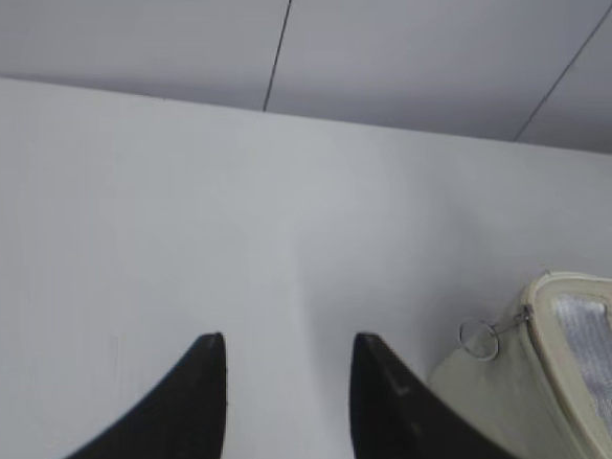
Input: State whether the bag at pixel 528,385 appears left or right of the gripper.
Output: Right
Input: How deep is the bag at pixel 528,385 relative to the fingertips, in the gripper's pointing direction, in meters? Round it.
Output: Approximately 0.16 m
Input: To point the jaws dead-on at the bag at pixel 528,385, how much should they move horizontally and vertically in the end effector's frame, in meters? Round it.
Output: 0.15 m to the right, then 0.12 m down
